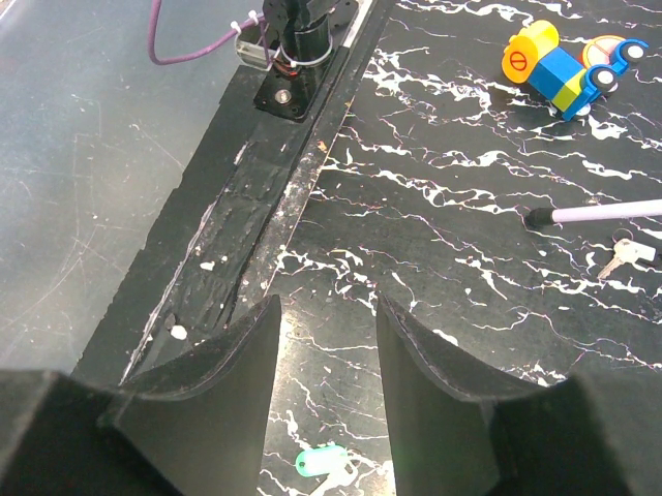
(1) Listing the small silvery key @ (621, 253) and the green key @ (321, 462) by position from left to right, someone accidentally reversed the order. Which ended up last, the green key @ (321, 462) or the small silvery key @ (621, 253)?
Solution: the green key
(2) If the small silvery key @ (621, 253) should be pushed away from the green key @ (321, 462), do the fingers go on its right or left side in the camera image?
Solution: left
